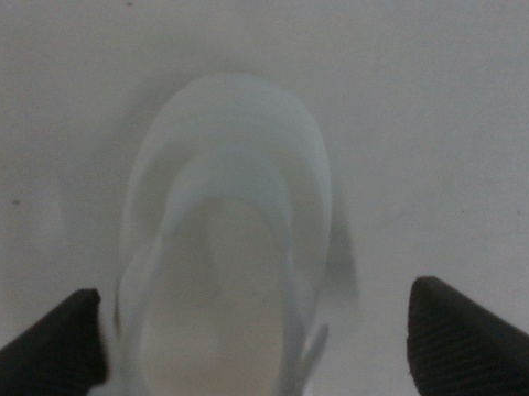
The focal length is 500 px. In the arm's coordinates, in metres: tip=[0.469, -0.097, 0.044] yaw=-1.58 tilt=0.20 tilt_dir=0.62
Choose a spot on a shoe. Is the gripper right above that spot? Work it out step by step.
Shoe: at (226, 253)
Going straight down, the gripper lands at: (269, 290)
Gap right in the picture: about -0.011 m
Gap up in the picture: about 0.011 m
Picture right, in the arm's axes = (cos(yaw), sin(yaw)) = (cos(-1.58), sin(-1.58)) = (-0.009, -1.000)
Picture up, in the arm's axes = (-sin(yaw), cos(yaw)) = (1.000, -0.009)
Move = gap right * picture right + gap up * picture up = -0.011 * (-0.009, -1.000) + 0.011 * (1.000, -0.009) = (0.011, 0.011) m
New position = tip + move = (0.469, -0.097) + (0.011, 0.011) = (0.480, -0.086) m
Length of the move = sqrt(0.011^2 + 0.011^2) = 0.016 m
Lined up (within 0.02 m)? 0.016 < 0.02, so yes
